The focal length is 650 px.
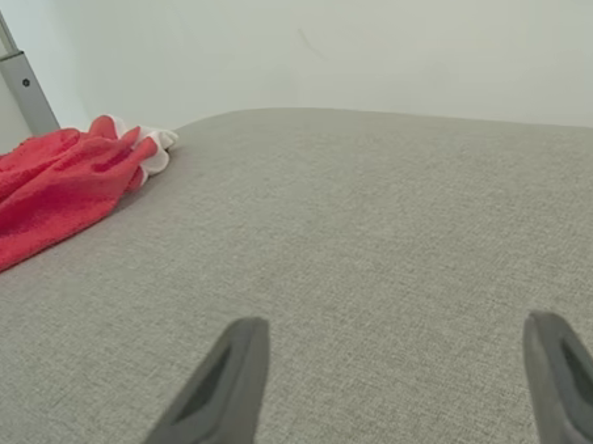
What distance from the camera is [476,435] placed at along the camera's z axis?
191 mm

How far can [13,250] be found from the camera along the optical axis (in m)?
0.425

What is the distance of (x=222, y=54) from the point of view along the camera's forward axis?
2.942 ft

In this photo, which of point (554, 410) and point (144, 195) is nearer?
point (554, 410)

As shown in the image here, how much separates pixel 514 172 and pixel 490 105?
314 mm

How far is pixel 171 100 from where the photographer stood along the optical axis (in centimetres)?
102.1

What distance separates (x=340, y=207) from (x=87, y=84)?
908 mm

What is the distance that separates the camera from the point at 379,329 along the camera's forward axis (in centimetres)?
25.2

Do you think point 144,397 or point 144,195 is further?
point 144,195

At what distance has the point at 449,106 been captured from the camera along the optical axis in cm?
67.6

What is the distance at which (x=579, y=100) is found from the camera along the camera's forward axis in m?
0.574

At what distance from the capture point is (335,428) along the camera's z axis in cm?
21.5

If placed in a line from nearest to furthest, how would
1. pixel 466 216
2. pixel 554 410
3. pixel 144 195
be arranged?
1. pixel 554 410
2. pixel 466 216
3. pixel 144 195

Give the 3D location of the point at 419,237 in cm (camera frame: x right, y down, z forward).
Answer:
(5.8, 0.7, 30.4)

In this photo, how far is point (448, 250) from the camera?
0.942 feet

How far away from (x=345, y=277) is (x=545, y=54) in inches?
15.63

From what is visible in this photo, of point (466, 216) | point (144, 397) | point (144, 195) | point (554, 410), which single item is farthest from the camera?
point (144, 195)

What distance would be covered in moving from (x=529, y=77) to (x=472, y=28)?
7.3 cm

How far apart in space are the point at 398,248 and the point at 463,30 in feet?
1.317

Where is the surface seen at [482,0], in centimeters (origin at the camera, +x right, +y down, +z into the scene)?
(17.2, -20.6, 60.8)

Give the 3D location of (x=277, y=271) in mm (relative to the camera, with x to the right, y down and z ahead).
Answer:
(-9, 24, 315)

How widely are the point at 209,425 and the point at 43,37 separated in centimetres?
118.3
